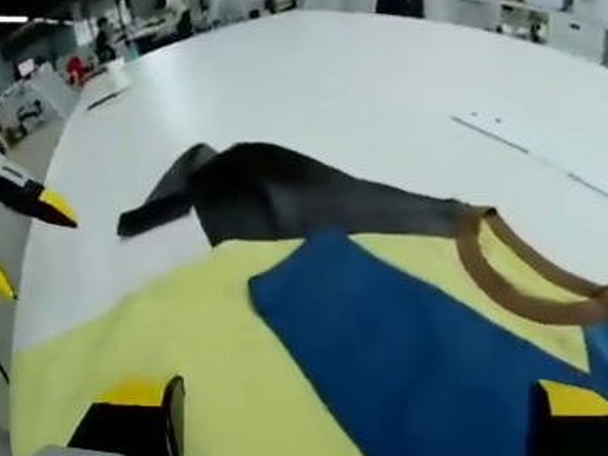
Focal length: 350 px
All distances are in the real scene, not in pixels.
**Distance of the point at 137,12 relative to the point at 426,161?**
6.066 m

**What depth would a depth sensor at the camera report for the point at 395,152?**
0.367 m

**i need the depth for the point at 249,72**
0.727 m

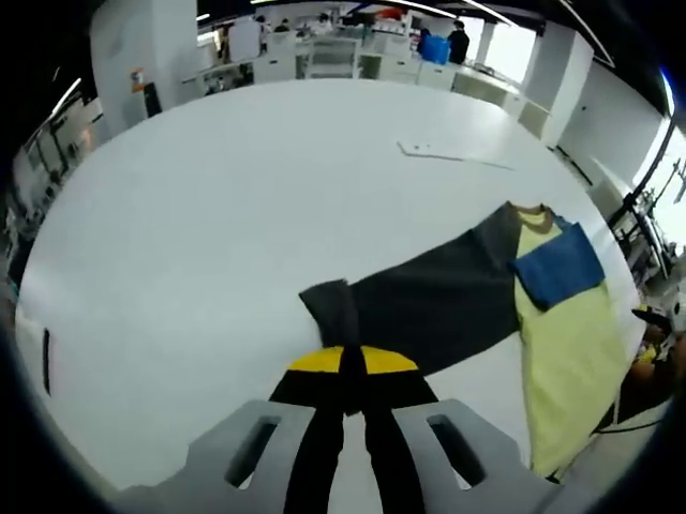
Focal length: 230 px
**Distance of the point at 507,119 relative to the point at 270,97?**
0.939 m

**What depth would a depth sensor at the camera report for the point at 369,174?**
0.339 m

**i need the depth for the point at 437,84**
1.732 m

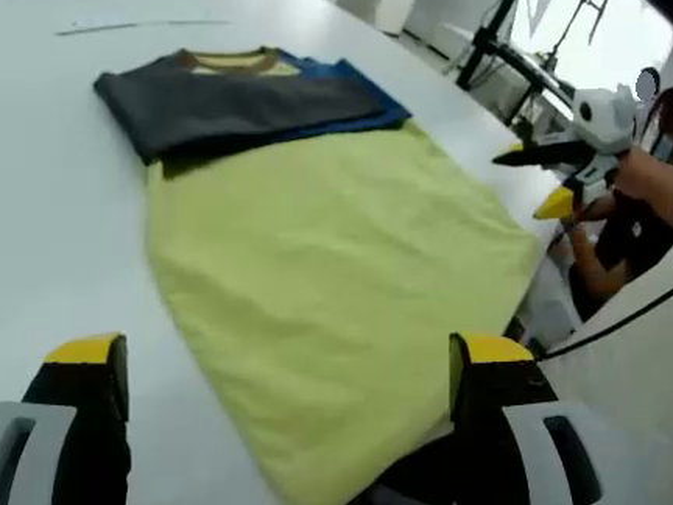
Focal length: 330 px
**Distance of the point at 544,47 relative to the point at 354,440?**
4.691 m

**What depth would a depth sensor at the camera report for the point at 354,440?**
0.163 m

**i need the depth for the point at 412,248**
0.266 m

